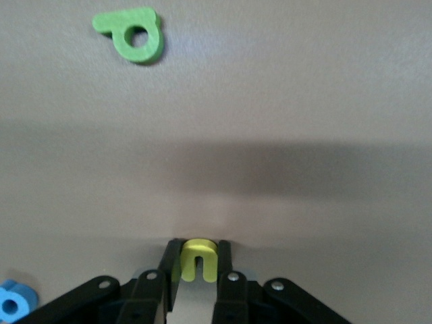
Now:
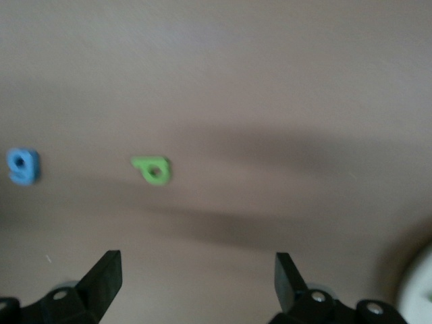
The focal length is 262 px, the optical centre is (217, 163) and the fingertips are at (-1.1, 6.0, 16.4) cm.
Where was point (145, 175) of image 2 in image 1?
[118, 44]
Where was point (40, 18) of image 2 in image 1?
out of view
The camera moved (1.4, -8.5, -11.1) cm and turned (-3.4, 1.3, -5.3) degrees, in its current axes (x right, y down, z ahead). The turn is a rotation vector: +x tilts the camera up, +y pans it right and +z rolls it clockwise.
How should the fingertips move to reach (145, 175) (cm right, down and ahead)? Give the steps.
In image 1: (118, 44)
Lens distortion: small
Corrected for the turn = (118, 44) rotated by (3.4, -1.3, 5.3) degrees = (121, 14)
Parallax in y = 14 - 175 = -161 px
Pixels from centre = 14 - 163 = -149 px
Depth = (focal length * move down - pixels from centre * move ahead) / parallax = (262 * (-8.5) - (-149) * (-11.1)) / (-161) = (-2227 - 1653.9) / (-161) = -3880.9 / (-161) = 24.1 cm
Right of the camera = (x - centre x) * depth / focal length = (145 - 217) * 24.1 / 262 = -6.6 cm
Down from the camera = (y - centre y) * depth / focal length = (175 - 163) * 24.1 / 262 = 1.1 cm
From the fingertips = (right, down, depth) - fingertips = (-6.6, 1.1, 24.1) - (-1.1, 6.0, 16.4) = (-5.5, -4.9, 7.7) cm
Between the fingers? no
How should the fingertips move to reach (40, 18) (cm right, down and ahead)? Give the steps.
In image 1: out of view, so can't triangulate
Depth ≈ 21.5 cm
Right of the camera ≈ -14.7 cm
Down from the camera ≈ -12.0 cm
From the fingertips = (right, down, depth) - fingertips = (-14.7, -12.0, 21.5) - (-1.1, 6.0, 16.4) = (-13.6, -18.0, 5.1) cm
Between the fingers? no
